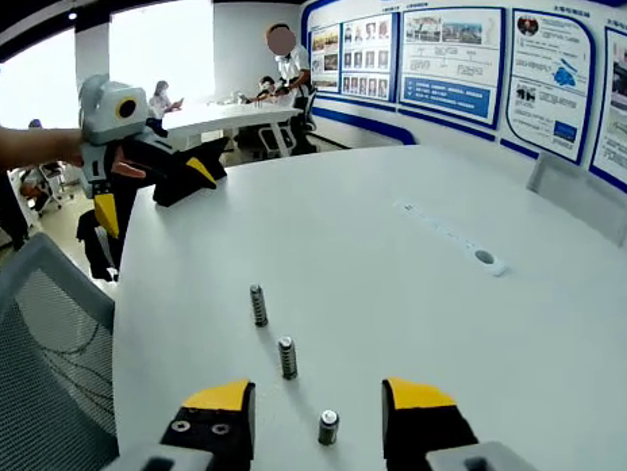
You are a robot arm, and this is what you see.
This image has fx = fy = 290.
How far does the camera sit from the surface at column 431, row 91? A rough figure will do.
227 cm.
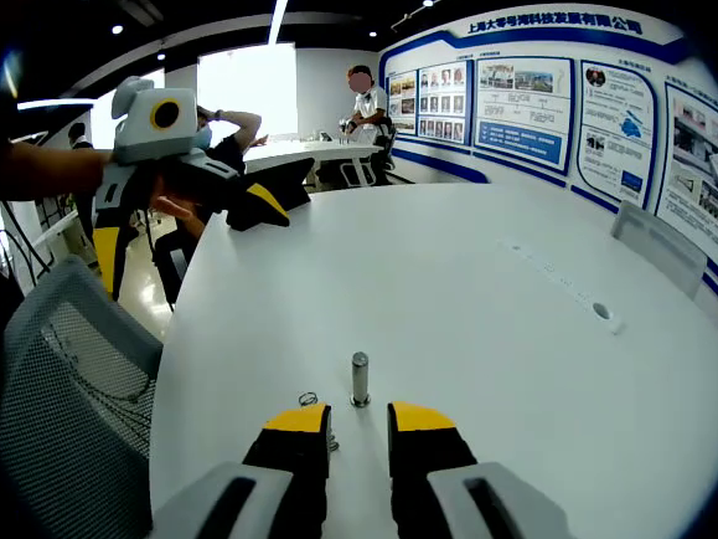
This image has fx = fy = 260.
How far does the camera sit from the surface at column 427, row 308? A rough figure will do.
30 cm.
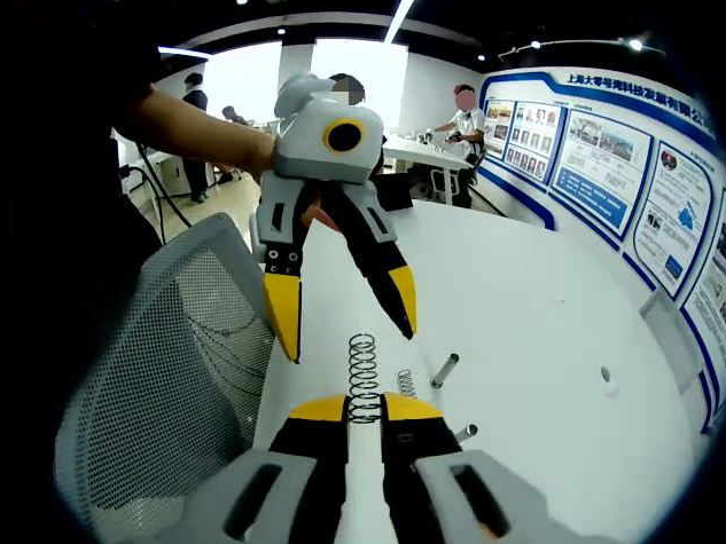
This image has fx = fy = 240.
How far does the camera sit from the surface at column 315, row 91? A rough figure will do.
14 cm.
